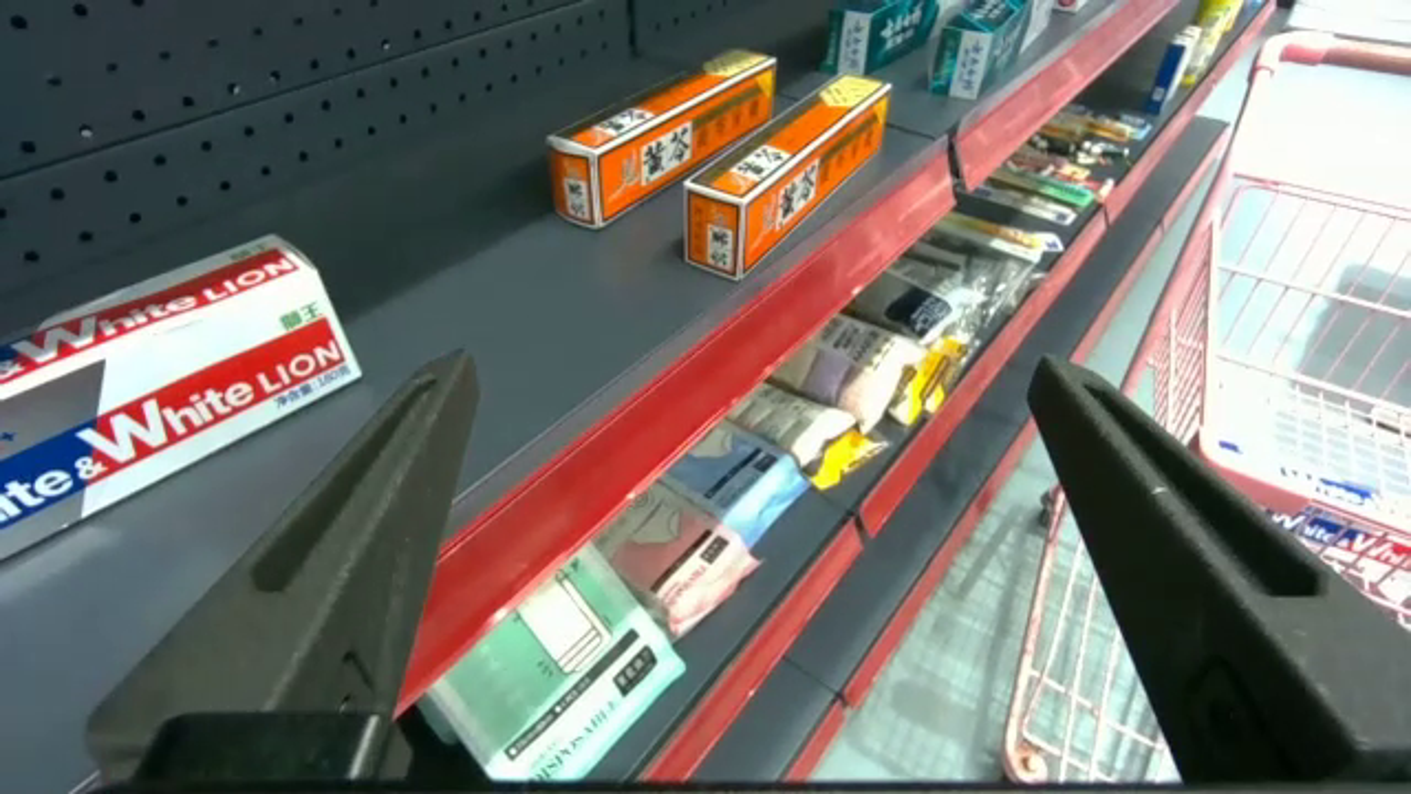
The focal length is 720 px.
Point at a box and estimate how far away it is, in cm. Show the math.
Pixel: (148, 376)
Opposite edges: (100, 299), (184, 466)
Apparent size = sqrt((184 - 100)**2 + (466 - 299)**2) = 187 px
True size ~ 6.8 cm
Distance from the camera = focal length * true size / apparent size = 720 * 6.8 / 187 = 26.2 cm
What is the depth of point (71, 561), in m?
0.252
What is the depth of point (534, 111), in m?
0.552
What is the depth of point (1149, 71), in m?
1.572
